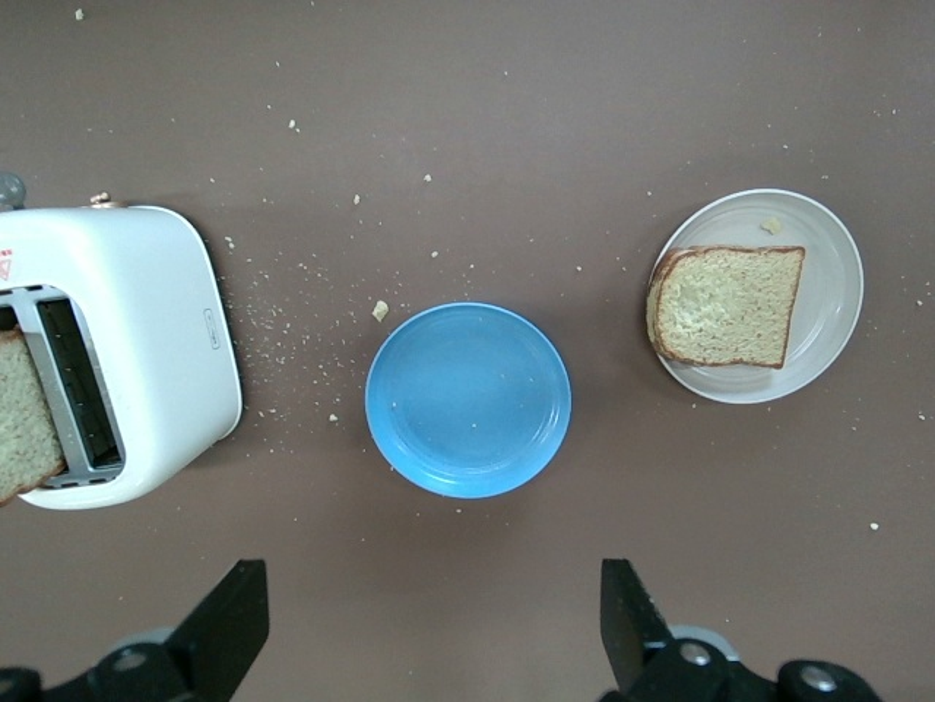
**Question:** Is it at most 71 cm in a straight line from the gripper's fingertips to the top slice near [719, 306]?
**Answer:** Yep.

**Question:** With the toaster as the goal, is the required motion of the blue plate near [469, 394] to the left or to the right in the image?
**Answer:** left

**Question:** To avoid the toaster, does the gripper need to move down or up in the image?
**Answer:** down

**Question:** Picture the gripper moving 10 cm forward the way it points: would its fingertips end up past the toaster?
**Answer:** Nope.

**Question:** In the image, going from the toaster to the blue plate near [469, 394], is the direction up or down?
**Answer:** down

